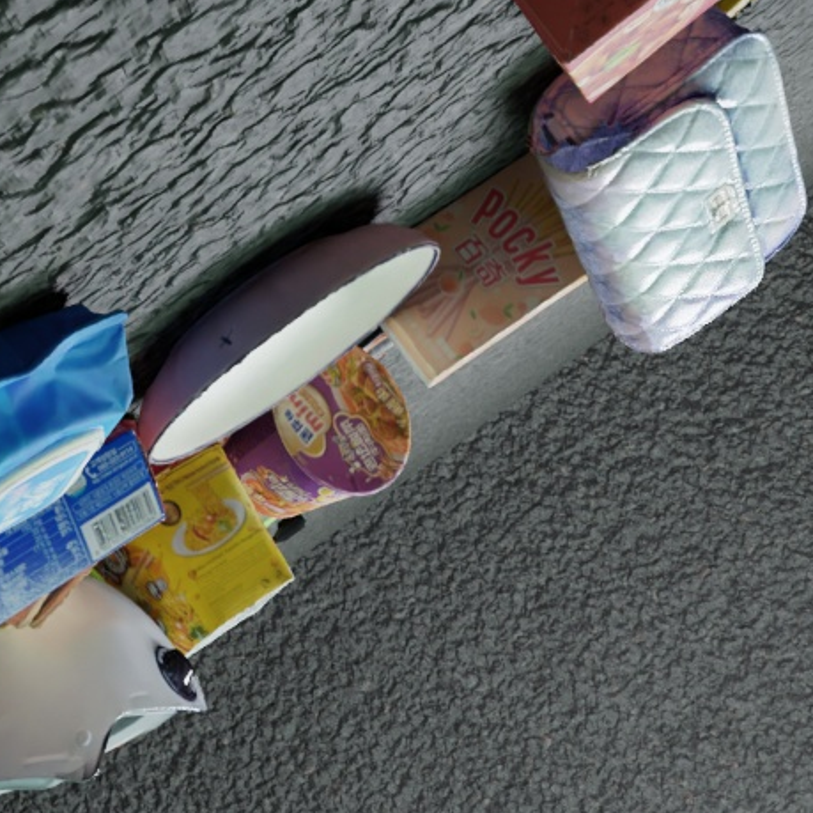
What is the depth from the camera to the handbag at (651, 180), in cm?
89.5
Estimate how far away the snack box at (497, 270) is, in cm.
97.8
